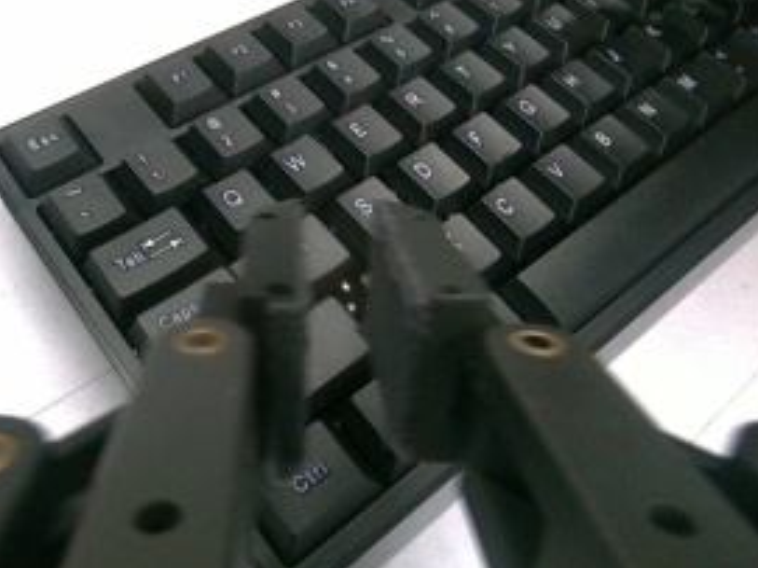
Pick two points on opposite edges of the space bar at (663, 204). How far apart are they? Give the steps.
Physical size ≈ 1.7 cm
Endpoints: (644, 180), (687, 235)
Size in the image = sqrt((687 - 644)^2 + (235 - 180)^2) = 70 px
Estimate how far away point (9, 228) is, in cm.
15.4
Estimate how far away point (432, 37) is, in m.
0.170
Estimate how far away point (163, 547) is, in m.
0.050
